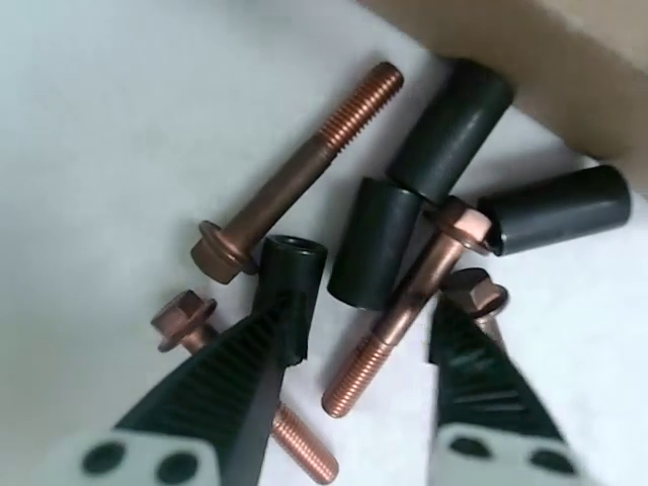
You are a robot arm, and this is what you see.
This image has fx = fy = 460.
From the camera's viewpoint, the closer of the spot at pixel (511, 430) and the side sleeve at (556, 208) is the spot at pixel (511, 430).
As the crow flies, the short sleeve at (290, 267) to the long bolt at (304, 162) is 2.9 cm.
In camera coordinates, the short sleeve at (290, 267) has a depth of 12.3 cm.
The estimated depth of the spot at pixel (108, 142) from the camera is 12.6 cm.
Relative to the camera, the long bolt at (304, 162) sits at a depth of 12.3 cm.
